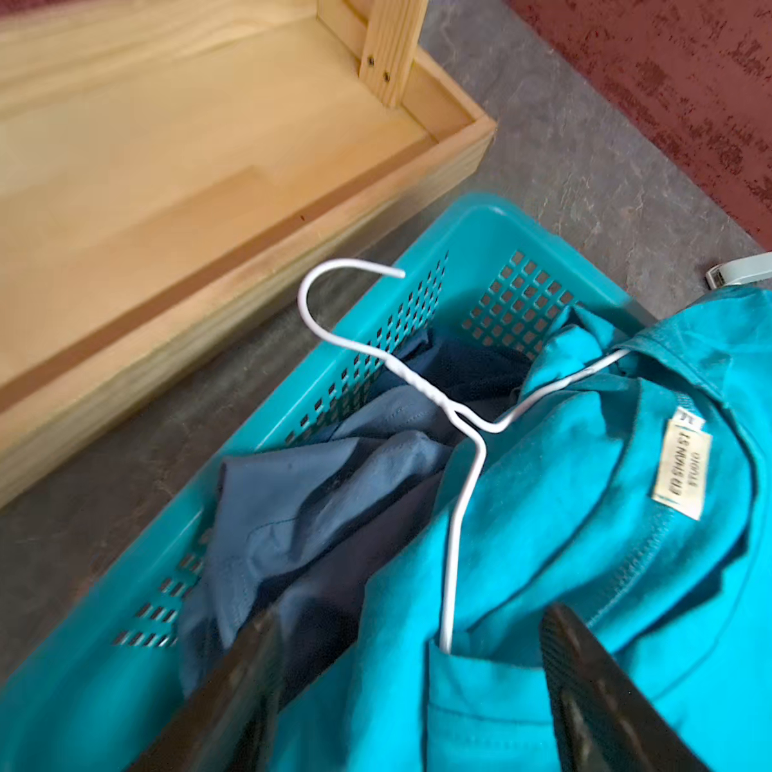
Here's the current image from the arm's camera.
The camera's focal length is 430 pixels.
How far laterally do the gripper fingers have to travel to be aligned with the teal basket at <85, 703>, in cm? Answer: left 11.8 centimetres
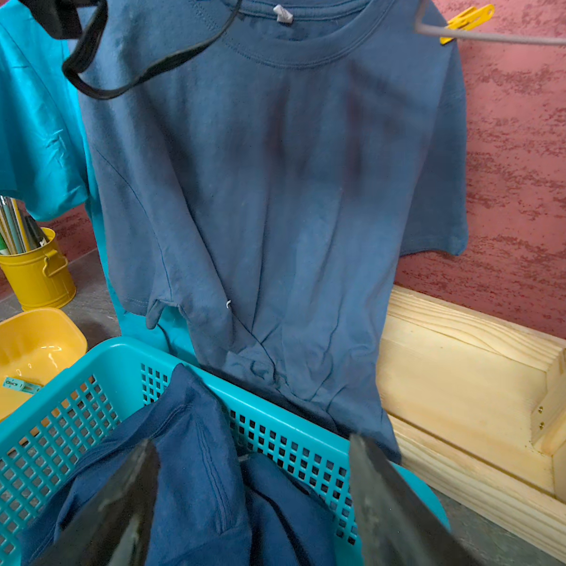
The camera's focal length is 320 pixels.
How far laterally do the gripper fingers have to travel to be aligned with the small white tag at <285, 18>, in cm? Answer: right 2.8 centimetres
